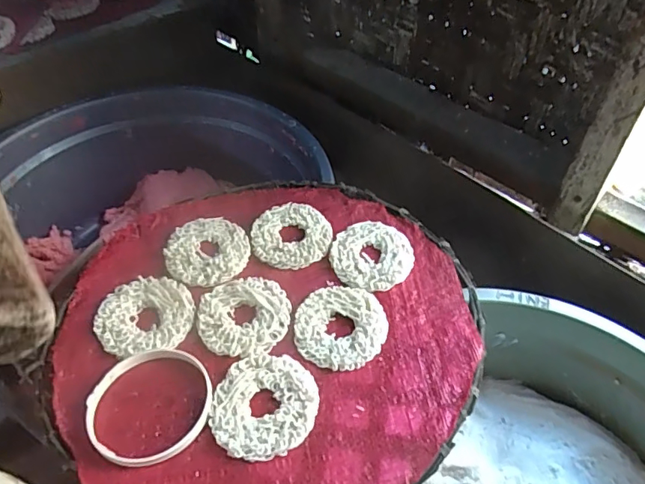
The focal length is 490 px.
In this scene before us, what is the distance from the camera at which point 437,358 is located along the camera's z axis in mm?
400

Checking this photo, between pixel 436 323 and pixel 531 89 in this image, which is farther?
pixel 531 89

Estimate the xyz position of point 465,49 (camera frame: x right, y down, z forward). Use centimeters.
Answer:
(20.4, -27.4, 69.3)

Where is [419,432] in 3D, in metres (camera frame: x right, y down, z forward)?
(0.071, 0.140, 0.359)

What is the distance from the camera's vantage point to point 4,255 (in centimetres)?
13.1

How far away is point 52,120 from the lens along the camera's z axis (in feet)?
2.14

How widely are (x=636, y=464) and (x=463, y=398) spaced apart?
8.70 inches

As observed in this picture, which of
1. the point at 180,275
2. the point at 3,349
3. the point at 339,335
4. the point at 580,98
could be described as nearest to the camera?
the point at 3,349

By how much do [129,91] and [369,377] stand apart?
52.7 centimetres

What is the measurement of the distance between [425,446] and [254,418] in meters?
0.13

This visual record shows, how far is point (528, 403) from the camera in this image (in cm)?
49.9

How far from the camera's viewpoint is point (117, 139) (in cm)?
70.7

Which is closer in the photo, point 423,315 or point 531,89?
point 423,315

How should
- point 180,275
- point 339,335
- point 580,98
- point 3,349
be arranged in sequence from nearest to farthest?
1. point 3,349
2. point 339,335
3. point 180,275
4. point 580,98

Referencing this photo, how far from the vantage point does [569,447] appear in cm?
46.4

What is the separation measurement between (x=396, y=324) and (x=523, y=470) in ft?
0.63

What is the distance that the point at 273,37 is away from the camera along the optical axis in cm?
81.5

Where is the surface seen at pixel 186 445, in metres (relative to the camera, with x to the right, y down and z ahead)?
(-0.097, 0.146, 0.362)

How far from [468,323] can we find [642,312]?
20.4 centimetres

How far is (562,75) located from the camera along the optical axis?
1.983 ft

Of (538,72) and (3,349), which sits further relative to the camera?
(538,72)

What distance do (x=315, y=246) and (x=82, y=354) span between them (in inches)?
8.61

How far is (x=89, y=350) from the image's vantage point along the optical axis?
41.9 cm
